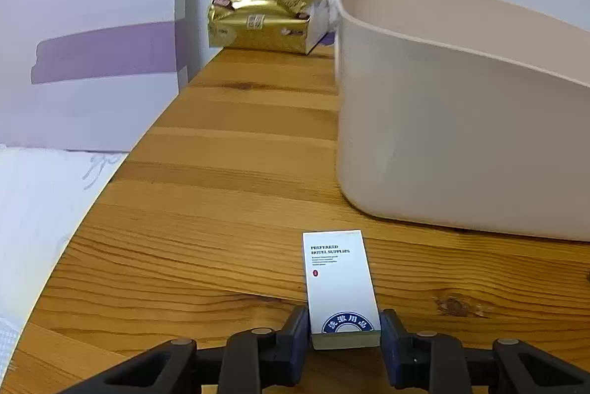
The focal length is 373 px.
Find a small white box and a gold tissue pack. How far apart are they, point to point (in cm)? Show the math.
Small white box: at (339, 285), depth ≈ 16.5 cm
Gold tissue pack: at (260, 18), depth ≈ 39.2 cm
Gap across the image ≈ 29.4 cm
Depth gap = 39.2 - 16.5 = 22.7 cm
Straight-line distance = √(gap across the image² + depth gap²) = √(29.4² + 22.7²) = 37.1 cm
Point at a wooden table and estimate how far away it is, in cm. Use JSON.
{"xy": [226, 212], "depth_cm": 22.9}
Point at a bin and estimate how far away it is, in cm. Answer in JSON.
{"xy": [494, 140], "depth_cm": 16.9}
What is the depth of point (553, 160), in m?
0.174
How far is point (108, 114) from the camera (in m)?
0.597
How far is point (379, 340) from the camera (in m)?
0.152
